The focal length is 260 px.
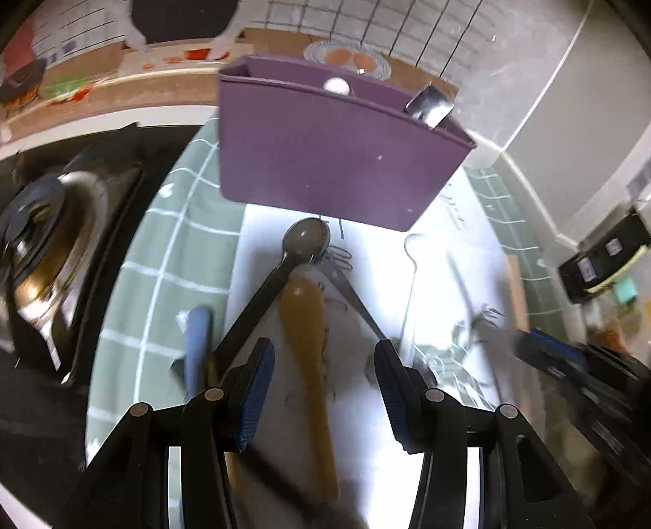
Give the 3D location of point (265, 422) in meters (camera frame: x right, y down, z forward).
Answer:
(-0.034, 0.089, 0.126)

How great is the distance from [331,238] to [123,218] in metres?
0.17

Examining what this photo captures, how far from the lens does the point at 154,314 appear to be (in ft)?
0.43

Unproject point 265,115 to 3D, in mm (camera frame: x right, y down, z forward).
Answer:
(-37, -93, 141)

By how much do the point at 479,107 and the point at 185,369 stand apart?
1.575 feet

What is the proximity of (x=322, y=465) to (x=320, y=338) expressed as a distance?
0.08 metres

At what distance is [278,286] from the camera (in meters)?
0.17

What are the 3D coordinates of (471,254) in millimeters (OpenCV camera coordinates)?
(158, -13, 252)

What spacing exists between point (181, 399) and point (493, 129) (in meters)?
0.53

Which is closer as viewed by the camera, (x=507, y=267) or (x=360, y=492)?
(x=360, y=492)

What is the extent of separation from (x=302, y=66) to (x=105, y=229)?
0.20m

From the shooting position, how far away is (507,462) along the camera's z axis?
3.9cm

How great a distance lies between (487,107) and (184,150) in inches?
16.88

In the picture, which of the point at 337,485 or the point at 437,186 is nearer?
the point at 337,485

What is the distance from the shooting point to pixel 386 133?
0.499 ft

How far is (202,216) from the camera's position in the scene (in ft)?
0.60

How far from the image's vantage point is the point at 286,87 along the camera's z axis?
126mm

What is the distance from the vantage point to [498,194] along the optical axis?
34.1 cm

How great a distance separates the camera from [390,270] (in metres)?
0.21

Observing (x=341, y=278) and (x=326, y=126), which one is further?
(x=341, y=278)

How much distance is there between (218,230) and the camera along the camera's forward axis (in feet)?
0.60

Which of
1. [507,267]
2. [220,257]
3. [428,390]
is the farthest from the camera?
[507,267]

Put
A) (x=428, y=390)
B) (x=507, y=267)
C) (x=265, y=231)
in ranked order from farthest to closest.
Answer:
(x=507, y=267)
(x=265, y=231)
(x=428, y=390)
